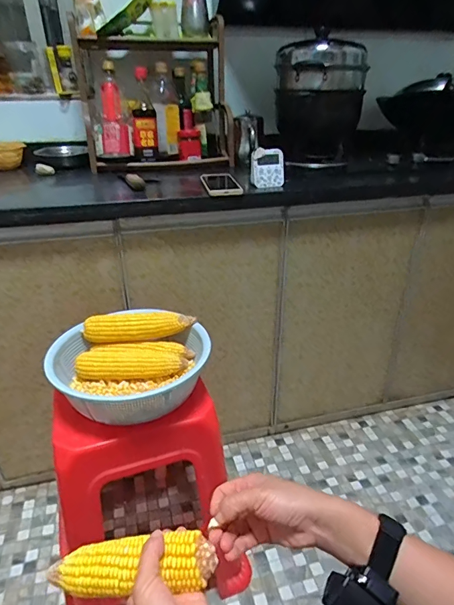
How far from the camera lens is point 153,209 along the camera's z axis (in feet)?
2.871

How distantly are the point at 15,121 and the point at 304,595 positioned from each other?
1.489 metres

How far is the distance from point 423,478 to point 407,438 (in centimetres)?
14.4

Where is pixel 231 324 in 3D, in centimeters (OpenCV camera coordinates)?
(1.2, 5.8, 108.0)

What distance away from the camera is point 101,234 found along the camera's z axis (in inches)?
34.83

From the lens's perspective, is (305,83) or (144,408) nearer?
(144,408)

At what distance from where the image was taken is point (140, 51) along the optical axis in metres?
1.087

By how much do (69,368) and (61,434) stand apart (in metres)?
0.129

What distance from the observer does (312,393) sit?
4.179 ft

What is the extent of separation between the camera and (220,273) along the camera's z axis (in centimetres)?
100.4

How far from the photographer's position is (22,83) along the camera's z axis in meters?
1.209

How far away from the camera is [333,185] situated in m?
1.000

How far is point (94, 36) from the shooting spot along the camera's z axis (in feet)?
3.447

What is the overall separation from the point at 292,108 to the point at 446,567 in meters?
1.086

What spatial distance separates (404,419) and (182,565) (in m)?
1.171

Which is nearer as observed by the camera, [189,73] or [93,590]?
[93,590]

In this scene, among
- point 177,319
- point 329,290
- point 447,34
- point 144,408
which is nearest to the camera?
point 144,408

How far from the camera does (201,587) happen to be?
0.387 metres

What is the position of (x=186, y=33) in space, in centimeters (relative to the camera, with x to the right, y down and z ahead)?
(-11.6, -76.9, 115.2)

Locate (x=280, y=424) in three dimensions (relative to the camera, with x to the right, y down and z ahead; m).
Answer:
(0.171, 0.392, 1.295)

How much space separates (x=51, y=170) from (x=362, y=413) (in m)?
1.206

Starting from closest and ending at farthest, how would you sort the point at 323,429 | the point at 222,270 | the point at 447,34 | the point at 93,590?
1. the point at 93,590
2. the point at 222,270
3. the point at 323,429
4. the point at 447,34

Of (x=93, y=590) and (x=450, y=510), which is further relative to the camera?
(x=450, y=510)
